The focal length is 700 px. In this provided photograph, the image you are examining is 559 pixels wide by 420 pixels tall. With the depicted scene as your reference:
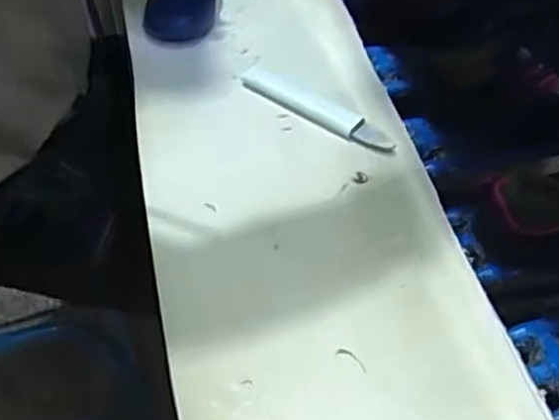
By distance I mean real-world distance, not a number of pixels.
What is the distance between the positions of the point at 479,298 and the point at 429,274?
40mm

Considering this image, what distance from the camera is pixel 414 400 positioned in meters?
0.46

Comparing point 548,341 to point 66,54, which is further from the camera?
point 66,54

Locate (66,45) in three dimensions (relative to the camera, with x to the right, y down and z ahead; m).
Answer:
(-0.228, -0.177, 0.755)

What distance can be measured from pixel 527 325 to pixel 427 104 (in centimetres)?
28.6

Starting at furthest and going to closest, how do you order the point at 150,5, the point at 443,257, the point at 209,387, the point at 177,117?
the point at 150,5, the point at 177,117, the point at 443,257, the point at 209,387

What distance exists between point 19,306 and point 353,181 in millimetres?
957

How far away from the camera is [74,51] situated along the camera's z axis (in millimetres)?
775

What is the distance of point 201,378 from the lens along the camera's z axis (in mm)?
466

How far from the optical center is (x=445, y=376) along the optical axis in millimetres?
472

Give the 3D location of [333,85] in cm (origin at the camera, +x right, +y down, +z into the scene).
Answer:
(5.4, -12.4, 69.2)

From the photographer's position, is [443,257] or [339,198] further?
[339,198]

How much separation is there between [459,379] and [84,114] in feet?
1.82

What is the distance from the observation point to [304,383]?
0.47m

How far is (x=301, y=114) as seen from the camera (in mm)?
659

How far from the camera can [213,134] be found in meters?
0.67

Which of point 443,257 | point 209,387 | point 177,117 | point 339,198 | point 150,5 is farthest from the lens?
point 150,5

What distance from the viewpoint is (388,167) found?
24.10 inches

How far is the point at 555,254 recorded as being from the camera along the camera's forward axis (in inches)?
23.30

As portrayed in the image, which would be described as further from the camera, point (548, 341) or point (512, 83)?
point (512, 83)

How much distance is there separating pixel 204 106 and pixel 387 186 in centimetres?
21.2

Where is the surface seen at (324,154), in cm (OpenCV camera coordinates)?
(4.1, -5.1, 63.8)

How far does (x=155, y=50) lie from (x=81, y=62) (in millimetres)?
114
